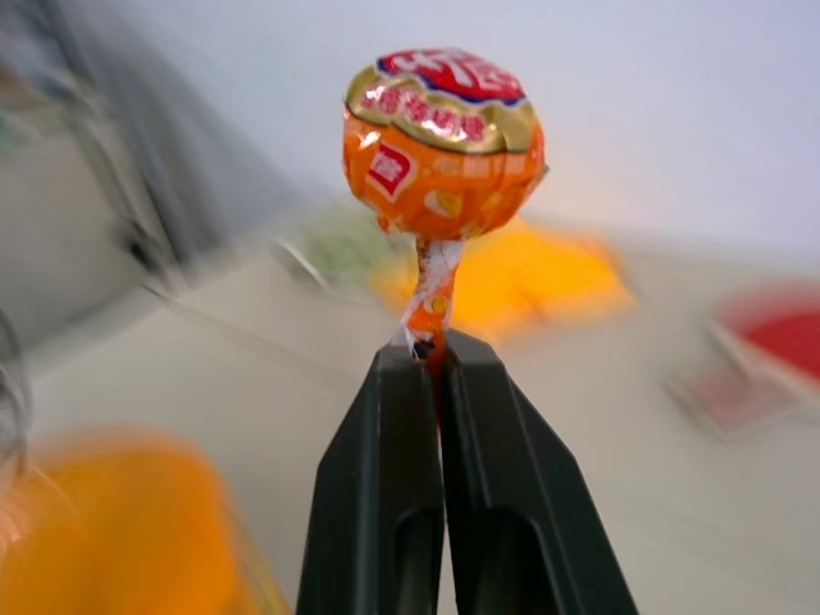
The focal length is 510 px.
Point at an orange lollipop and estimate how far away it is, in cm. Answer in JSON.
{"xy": [445, 160], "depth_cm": 8.0}
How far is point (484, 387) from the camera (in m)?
0.074
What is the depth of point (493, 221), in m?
0.087
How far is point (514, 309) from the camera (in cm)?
45.9
